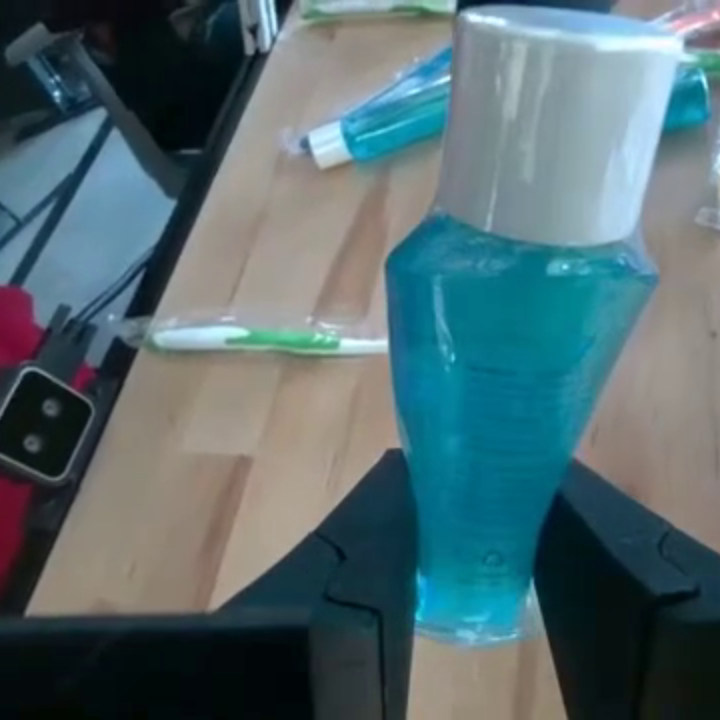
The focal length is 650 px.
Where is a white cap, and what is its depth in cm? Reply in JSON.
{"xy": [561, 71], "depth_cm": 5.7}
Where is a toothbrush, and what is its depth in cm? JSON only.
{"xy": [201, 339], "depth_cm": 32.8}
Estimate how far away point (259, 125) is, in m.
0.426
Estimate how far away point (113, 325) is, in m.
0.345
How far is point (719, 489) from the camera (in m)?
0.222
